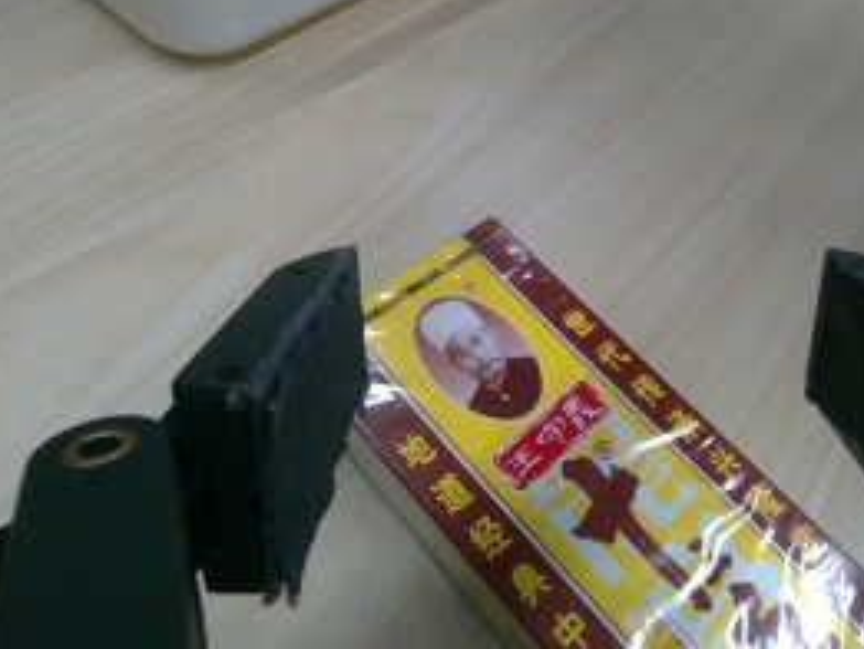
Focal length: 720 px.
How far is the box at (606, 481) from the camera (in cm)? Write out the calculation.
True span ~ 6.0 cm
Endpoints: (482, 611), (683, 401)
Span in pixels = sqrt((683 - 482)**2 + (611 - 401)**2) = 291 px
Depth = focal length * true span / span in pixels = 720 * 6.0 / 291 = 14.8 cm
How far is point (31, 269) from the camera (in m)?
0.175
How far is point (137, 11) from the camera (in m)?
0.207
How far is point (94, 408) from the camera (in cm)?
15.8
